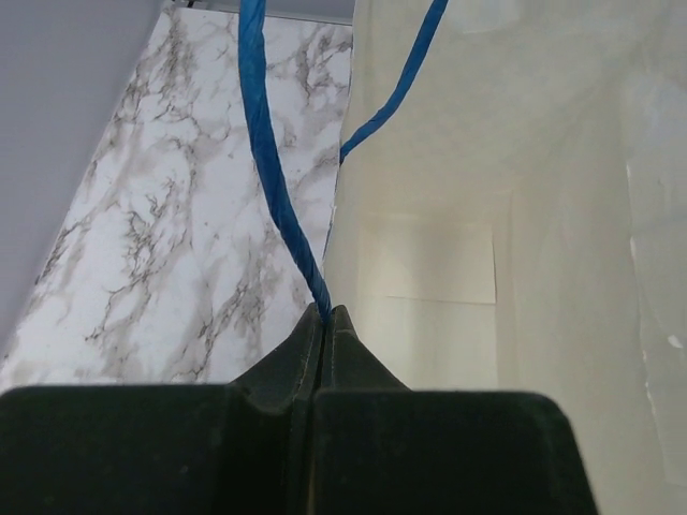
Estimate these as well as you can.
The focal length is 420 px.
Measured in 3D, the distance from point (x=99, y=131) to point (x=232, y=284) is 27 cm.
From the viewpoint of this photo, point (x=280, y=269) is 45 cm away.
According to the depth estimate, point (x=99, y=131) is 52 cm from the camera.
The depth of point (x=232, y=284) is 45 cm.
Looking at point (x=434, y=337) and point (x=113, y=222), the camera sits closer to point (x=434, y=337).
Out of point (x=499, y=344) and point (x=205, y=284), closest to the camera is point (x=499, y=344).
